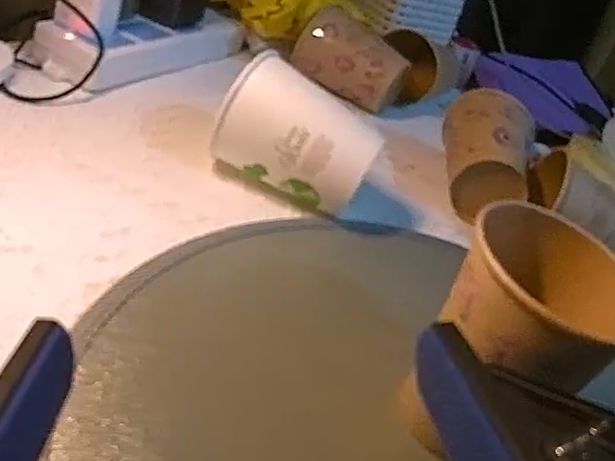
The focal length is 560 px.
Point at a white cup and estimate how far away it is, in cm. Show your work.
Position in the image: (286, 134)
Endpoints: (227, 94), (364, 177)
Apparent span = √((364 - 227)² + (177 - 94)²) = 160 px
Real span ≈ 8.3 cm
Depth = focal length · real span / apparent span = 560 · 8.3 / 160 = 29.1 cm
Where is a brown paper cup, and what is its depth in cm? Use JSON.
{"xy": [540, 278], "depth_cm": 19.9}
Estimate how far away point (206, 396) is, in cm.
18.9
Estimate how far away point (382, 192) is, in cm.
35.2
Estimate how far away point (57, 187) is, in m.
0.27
